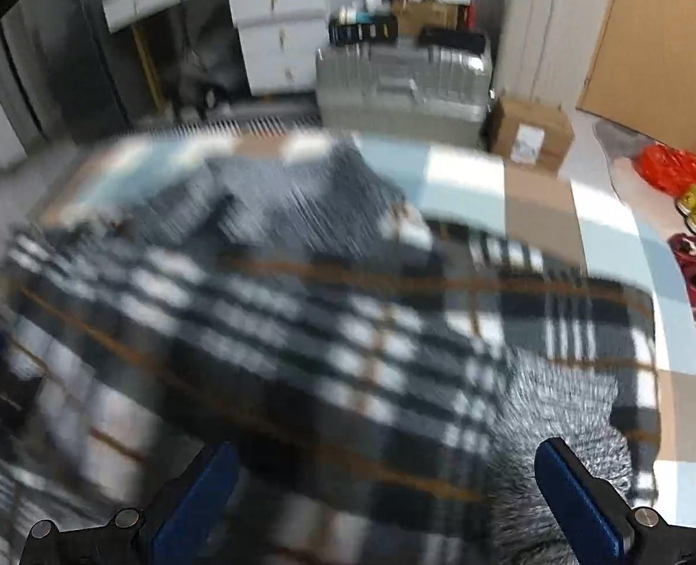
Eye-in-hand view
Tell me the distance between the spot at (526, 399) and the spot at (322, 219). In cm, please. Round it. Just about 15 cm.
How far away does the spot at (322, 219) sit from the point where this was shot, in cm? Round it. Maybe 21 cm.
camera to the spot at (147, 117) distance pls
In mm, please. 1369 mm or so.
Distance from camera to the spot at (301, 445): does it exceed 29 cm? Nope
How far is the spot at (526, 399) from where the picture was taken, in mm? Roughly 145 mm.
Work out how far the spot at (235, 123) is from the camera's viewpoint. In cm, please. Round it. Roughly 119 cm.
